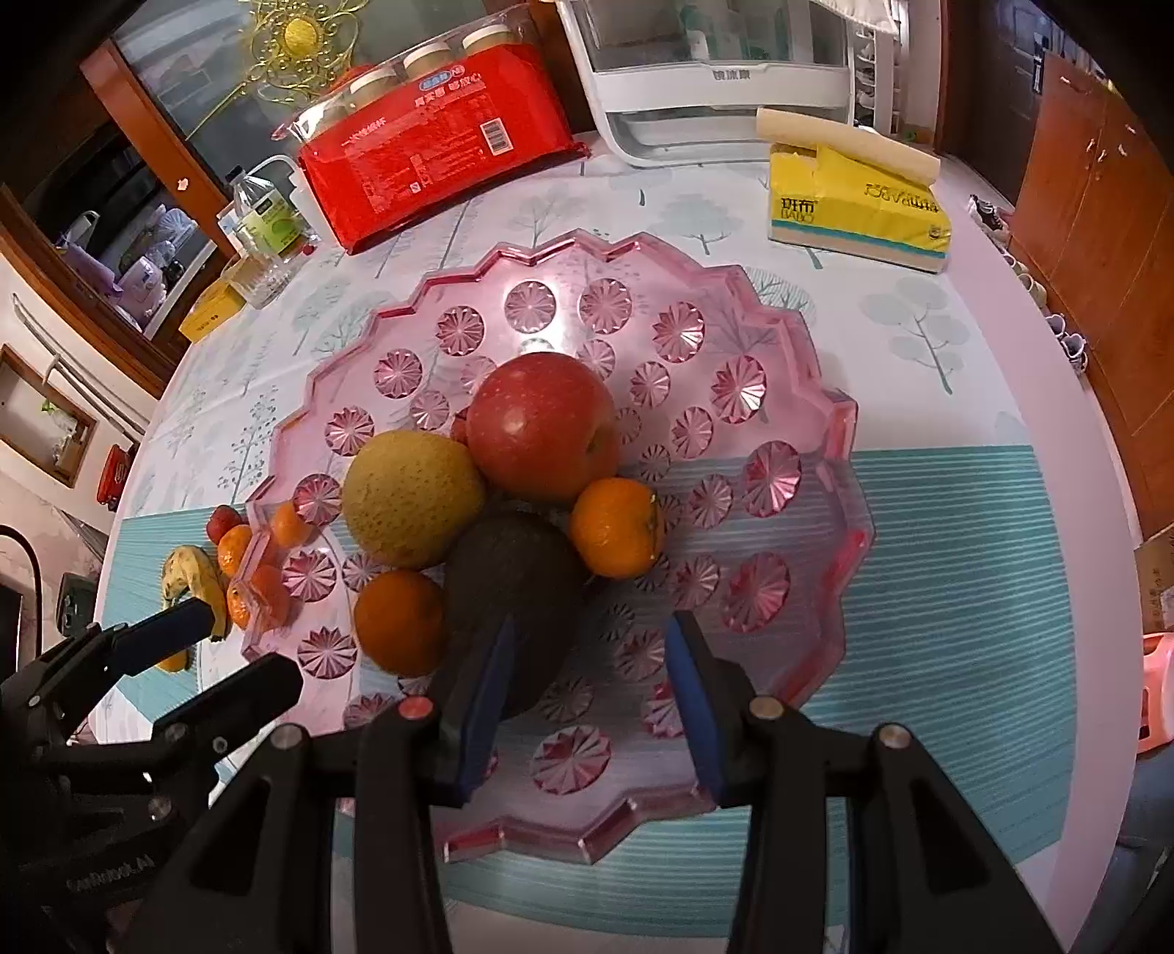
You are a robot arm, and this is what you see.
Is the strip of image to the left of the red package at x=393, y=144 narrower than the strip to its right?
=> yes
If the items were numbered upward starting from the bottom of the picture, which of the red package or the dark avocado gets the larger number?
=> the red package
